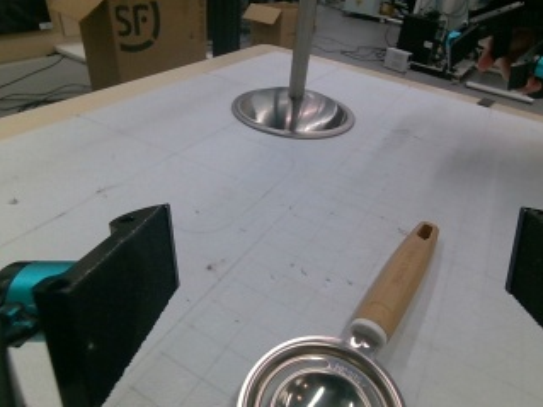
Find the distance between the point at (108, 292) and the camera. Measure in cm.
6.9 centimetres from the camera.
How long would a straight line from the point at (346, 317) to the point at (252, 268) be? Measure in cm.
I get 6.6 centimetres.
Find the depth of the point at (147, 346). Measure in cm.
About 19.1 centimetres from the camera.
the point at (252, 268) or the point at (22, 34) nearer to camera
Pretty sure it's the point at (252, 268).
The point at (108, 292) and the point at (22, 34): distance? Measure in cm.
About 286.5 centimetres, straight-line.
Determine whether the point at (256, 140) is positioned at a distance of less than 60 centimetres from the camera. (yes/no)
Yes.
